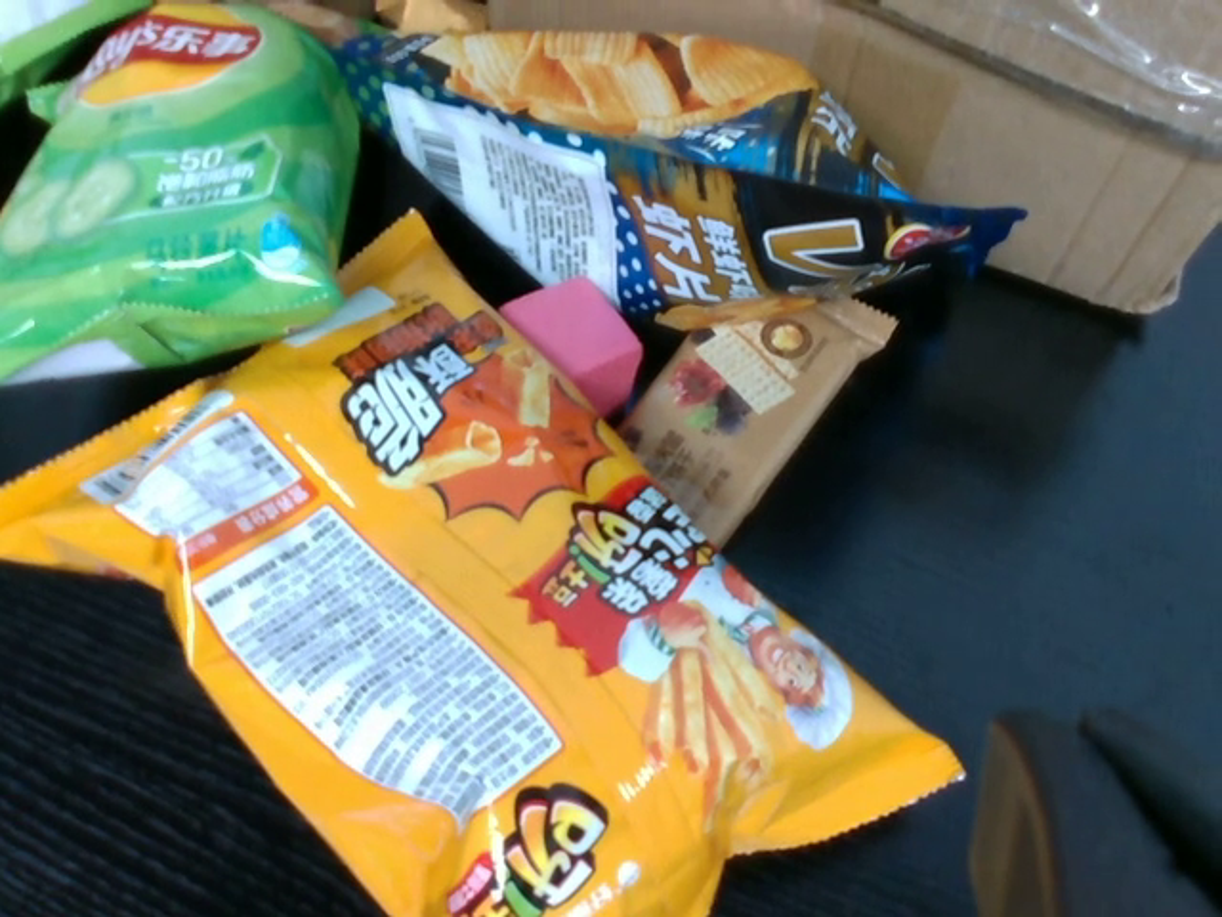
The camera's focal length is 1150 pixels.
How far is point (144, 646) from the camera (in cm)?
36.6
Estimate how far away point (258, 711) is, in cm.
28.8
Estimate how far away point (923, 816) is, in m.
0.35
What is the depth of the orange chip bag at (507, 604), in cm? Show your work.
Physical size ≈ 13.3 cm
Opposite edges: (300, 811), (644, 468)
Size in the image = sqrt((644 - 300)^2 + (811 - 468)^2) = 486 px
Distance = focal length * physical size / size in the image = 1150 * 13.3 / 486 = 31.5 cm
